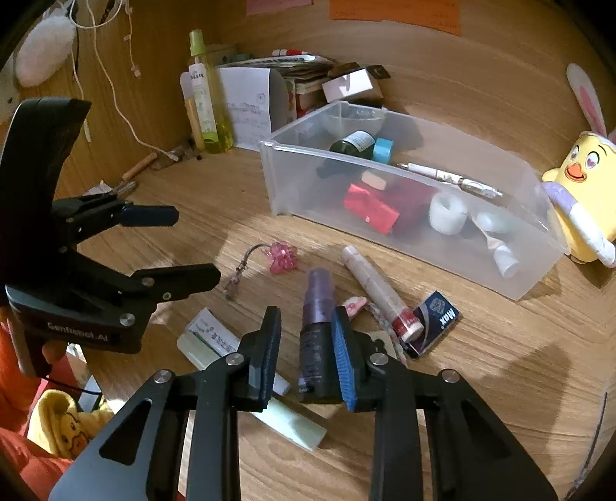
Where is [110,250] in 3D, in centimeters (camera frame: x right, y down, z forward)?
(-23.4, -0.6, 21.9)

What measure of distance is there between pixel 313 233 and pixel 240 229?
70mm

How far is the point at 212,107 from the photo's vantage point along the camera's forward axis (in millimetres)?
290

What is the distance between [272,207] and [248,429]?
187 millimetres

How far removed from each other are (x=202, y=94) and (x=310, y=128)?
0.20 meters

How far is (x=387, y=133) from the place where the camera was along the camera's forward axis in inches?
10.09

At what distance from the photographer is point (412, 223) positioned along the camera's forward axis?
0.16 meters

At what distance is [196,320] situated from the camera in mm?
152

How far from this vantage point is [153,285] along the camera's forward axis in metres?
0.10

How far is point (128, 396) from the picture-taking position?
11.5 cm

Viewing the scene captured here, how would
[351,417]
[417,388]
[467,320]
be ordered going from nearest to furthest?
1. [417,388]
2. [351,417]
3. [467,320]

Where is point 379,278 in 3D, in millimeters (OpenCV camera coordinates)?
(51, 15, 155)

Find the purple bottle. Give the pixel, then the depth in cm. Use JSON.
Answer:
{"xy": [318, 331], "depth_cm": 12.5}

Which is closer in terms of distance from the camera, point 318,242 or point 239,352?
point 239,352

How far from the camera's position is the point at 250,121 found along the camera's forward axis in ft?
1.01

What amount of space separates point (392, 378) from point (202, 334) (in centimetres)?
12.1

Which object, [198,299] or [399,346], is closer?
[399,346]

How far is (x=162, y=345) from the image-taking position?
14.5cm

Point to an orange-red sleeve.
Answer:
(23, 455)
